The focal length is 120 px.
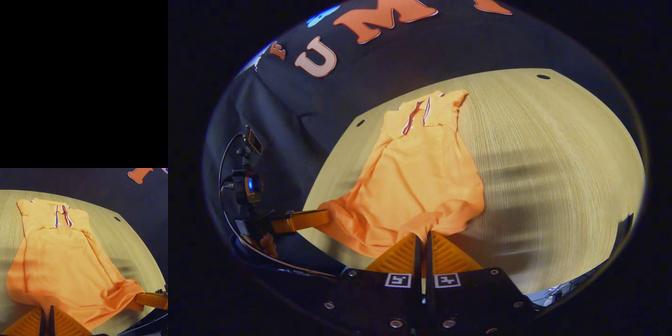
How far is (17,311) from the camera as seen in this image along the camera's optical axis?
14.6 centimetres

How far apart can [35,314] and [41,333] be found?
0.128 feet

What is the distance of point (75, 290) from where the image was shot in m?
0.230

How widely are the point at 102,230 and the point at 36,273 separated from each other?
0.364 metres

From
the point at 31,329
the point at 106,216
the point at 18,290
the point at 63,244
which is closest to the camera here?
the point at 31,329

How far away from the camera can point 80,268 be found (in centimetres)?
28.2

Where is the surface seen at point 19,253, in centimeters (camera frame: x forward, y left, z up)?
(22.8, 14.5, -0.2)

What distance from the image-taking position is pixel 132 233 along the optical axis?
2.270ft

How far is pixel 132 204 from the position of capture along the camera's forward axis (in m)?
0.777

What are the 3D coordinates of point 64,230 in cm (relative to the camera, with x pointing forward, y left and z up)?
(36.5, 6.1, 7.9)

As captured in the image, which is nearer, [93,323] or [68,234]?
[93,323]

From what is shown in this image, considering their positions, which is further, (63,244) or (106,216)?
(106,216)

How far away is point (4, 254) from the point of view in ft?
0.686

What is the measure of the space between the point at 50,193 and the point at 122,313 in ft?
2.274

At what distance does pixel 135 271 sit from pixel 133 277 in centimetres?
4.7

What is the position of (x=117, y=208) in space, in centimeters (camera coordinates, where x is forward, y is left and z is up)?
(79.0, -28.3, 37.6)

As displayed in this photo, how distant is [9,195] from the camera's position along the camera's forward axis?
407 mm

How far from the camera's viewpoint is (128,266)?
1.302 feet

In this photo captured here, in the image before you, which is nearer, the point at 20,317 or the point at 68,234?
the point at 20,317

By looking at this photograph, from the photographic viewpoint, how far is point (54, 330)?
8.0cm

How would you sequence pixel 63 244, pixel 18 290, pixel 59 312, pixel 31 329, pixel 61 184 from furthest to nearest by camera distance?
1. pixel 61 184
2. pixel 63 244
3. pixel 18 290
4. pixel 59 312
5. pixel 31 329

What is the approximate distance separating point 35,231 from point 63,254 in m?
0.113

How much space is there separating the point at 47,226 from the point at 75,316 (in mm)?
300
